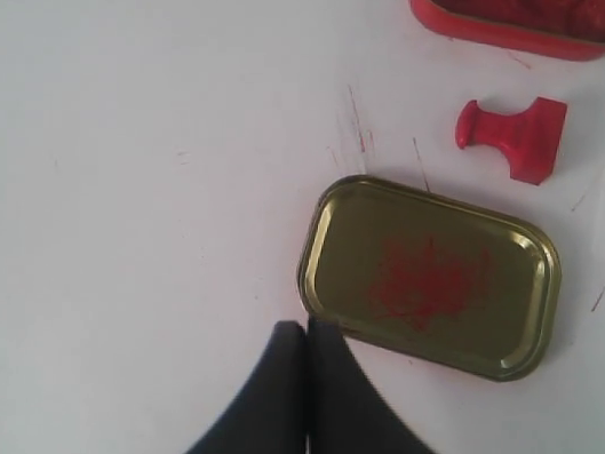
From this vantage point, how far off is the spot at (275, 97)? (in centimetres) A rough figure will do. The depth is 31 centimetres.
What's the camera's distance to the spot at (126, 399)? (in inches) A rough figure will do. Looks like 11 inches.
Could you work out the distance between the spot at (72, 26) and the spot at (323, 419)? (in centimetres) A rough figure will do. Roughly 30 centimetres in a straight line.
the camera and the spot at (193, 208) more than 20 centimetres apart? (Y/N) Y.
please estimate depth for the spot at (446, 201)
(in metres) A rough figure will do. The spot at (446, 201) sits about 0.30 metres away.
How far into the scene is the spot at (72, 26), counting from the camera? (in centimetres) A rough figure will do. Maybe 31 centimetres.
